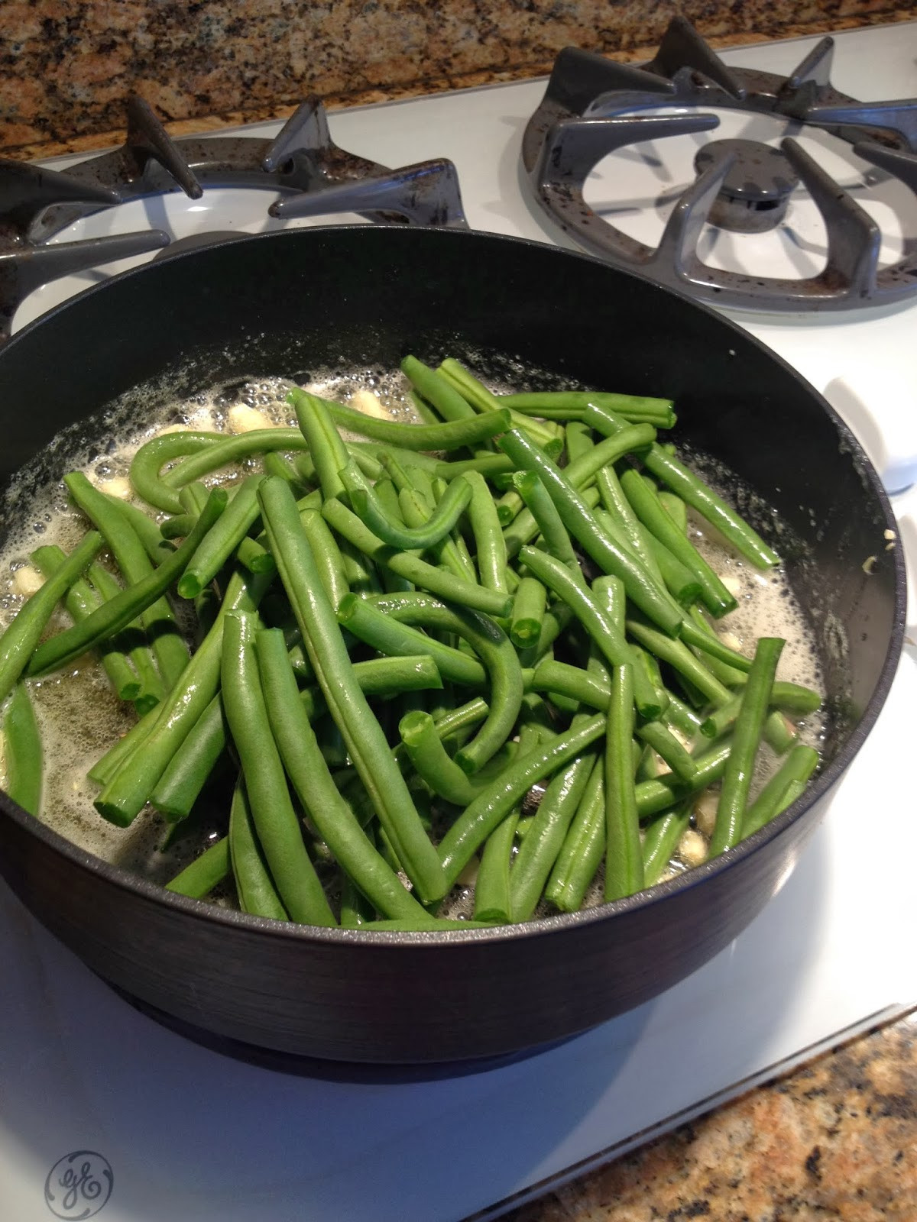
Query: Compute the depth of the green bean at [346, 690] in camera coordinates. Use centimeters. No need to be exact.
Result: About 45 cm.
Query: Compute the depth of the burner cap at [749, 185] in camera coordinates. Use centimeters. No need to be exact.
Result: About 68 cm.
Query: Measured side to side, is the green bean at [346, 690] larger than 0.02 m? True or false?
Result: false
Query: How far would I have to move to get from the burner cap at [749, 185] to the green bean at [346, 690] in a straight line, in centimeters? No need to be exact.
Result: About 35 cm, straight-line.
